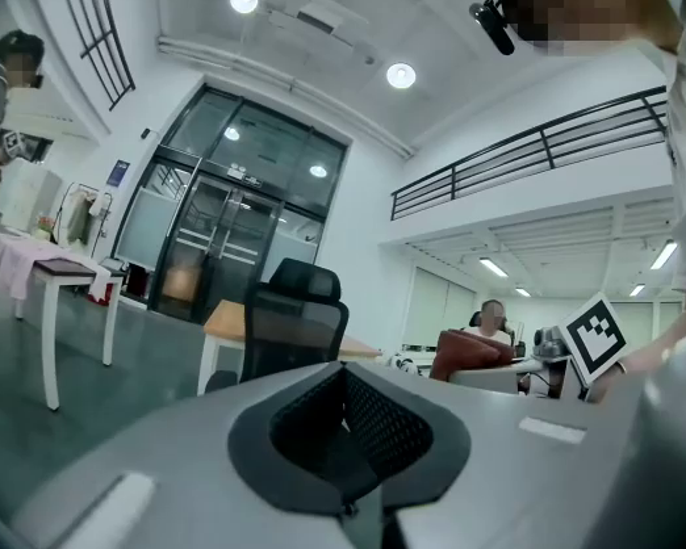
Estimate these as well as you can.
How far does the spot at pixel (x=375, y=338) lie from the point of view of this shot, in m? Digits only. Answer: 3.76
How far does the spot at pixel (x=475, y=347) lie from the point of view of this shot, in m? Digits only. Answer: 0.19
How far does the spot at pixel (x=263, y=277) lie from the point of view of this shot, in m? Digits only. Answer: 3.18
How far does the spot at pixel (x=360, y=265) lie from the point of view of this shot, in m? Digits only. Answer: 3.71
